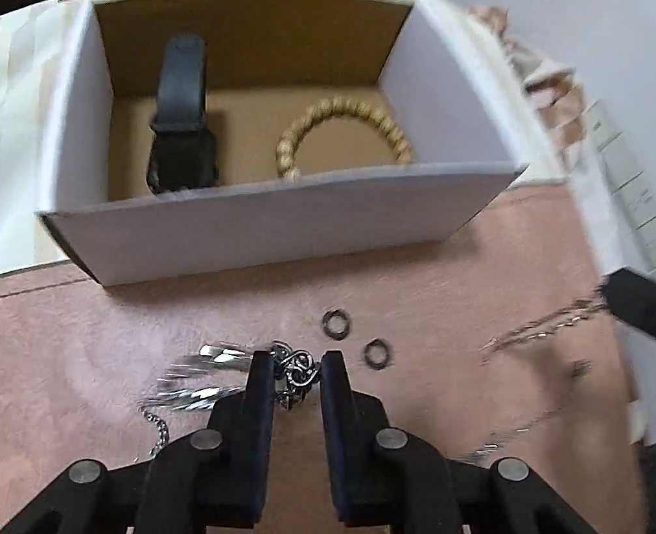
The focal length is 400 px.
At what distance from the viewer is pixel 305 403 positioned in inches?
6.35

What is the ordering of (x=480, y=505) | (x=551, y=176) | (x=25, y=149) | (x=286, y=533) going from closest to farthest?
(x=480, y=505) < (x=286, y=533) < (x=25, y=149) < (x=551, y=176)

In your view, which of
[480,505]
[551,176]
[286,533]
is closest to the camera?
[480,505]

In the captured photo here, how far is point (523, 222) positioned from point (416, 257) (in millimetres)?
89

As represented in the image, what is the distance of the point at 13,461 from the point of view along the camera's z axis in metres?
0.115

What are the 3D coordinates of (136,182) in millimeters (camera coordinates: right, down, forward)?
(-93, -41, 176)

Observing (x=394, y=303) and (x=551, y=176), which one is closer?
(x=394, y=303)

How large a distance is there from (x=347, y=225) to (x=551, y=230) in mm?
166

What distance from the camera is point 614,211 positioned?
26.15 inches

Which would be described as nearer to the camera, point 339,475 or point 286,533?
point 339,475

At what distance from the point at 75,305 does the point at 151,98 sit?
12.3cm

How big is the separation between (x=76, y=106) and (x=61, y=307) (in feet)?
0.286

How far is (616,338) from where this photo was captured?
0.226 metres

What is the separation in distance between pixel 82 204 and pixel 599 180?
0.848 meters

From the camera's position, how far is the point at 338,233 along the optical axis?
16.4 centimetres

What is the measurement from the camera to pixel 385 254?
0.648 ft

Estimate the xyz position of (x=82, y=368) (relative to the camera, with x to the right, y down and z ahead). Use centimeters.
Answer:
(-10.3, 4.4, 14.1)

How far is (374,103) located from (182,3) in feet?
0.429

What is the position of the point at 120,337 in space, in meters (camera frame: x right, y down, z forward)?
(-0.087, 0.030, 0.151)

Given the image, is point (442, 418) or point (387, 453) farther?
point (442, 418)

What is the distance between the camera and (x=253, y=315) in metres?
0.170

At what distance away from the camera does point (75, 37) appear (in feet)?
0.389

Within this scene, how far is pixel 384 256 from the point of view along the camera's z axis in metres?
0.197
